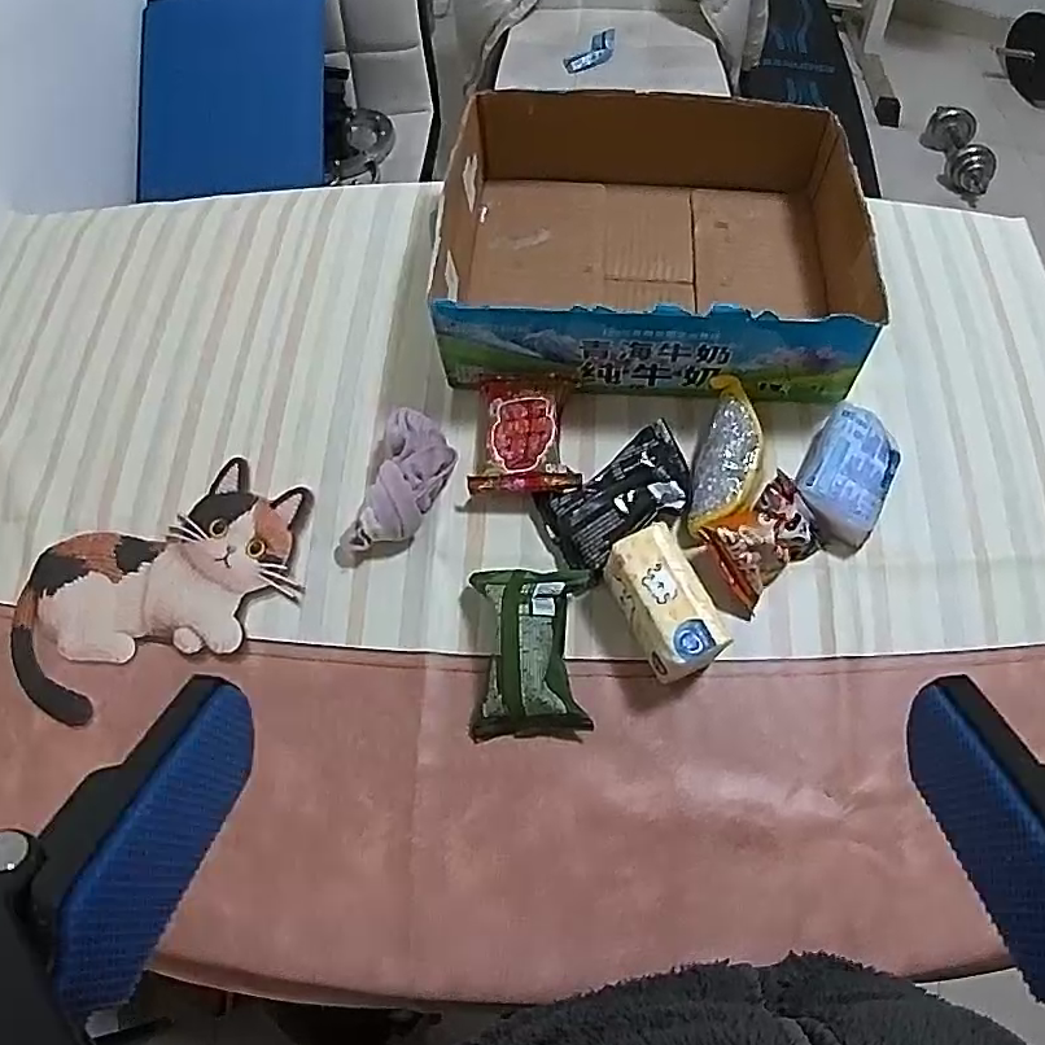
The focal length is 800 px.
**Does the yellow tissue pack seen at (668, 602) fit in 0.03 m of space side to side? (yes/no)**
No.

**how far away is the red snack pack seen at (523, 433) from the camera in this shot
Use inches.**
23.8 in.

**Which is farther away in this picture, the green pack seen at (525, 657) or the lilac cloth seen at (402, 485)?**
The lilac cloth.

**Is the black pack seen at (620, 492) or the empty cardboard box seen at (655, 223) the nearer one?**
The black pack.

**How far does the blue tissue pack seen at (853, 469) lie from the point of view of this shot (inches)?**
22.9 in.

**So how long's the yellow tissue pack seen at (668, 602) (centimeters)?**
10.2 cm.

